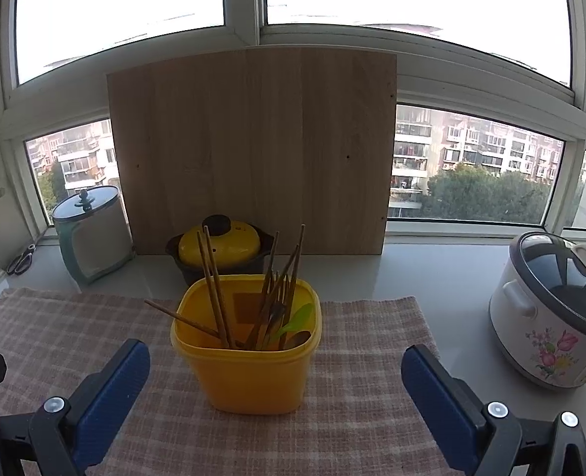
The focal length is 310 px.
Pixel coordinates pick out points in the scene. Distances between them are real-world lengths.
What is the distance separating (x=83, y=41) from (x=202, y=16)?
292mm

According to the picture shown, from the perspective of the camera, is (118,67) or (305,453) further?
(118,67)

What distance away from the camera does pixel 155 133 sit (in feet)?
1.708

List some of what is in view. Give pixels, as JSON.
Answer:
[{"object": "flowered rice cooker", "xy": [560, 310]}]

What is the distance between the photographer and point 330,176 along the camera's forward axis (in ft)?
1.858

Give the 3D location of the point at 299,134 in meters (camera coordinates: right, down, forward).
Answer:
(0.013, -0.187, 0.531)

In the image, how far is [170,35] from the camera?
1.505 feet

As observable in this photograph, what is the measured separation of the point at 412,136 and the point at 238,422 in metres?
0.640

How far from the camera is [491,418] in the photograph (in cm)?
5.9

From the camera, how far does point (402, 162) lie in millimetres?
656

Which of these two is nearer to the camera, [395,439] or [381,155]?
[395,439]

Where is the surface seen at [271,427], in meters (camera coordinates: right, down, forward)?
(-0.023, 0.226, 0.314)

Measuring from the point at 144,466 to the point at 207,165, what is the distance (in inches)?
19.94

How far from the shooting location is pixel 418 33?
0.510 m

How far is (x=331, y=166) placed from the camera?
0.558 m

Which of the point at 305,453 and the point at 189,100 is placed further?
the point at 189,100

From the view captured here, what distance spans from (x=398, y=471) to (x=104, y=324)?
503 mm

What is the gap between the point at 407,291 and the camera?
0.531m
